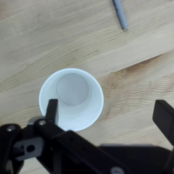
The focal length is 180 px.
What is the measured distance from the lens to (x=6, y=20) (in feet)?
1.051

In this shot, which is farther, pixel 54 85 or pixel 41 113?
pixel 41 113

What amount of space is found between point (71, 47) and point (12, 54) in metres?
0.114

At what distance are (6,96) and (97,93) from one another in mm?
190

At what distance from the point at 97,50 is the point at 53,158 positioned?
0.268 m

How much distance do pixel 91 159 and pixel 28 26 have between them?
1.010 ft

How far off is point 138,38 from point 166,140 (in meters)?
0.213

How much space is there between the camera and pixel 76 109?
325 millimetres

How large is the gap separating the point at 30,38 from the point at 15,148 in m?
0.272

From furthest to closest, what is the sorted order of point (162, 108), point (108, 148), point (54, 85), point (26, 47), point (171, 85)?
point (171, 85) > point (26, 47) > point (54, 85) > point (162, 108) > point (108, 148)

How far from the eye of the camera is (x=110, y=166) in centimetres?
7.2

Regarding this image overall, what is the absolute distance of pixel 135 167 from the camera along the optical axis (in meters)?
0.084

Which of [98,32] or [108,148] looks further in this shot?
[98,32]

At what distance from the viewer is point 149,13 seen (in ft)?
1.103

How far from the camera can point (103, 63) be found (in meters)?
0.344

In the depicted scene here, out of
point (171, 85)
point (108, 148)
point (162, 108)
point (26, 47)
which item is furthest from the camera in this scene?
point (171, 85)

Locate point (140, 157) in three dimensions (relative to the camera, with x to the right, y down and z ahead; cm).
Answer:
(2.6, 3.5, 9.1)

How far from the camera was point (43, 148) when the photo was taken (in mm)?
115

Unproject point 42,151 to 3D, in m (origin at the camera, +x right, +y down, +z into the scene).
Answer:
(-0.030, 0.043, 0.115)

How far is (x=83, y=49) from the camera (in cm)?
33.8

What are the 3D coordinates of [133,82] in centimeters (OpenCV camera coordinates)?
(9.0, -0.8, 35.3)

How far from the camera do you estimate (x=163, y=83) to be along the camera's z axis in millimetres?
357

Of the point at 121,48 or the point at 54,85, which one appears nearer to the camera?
the point at 54,85
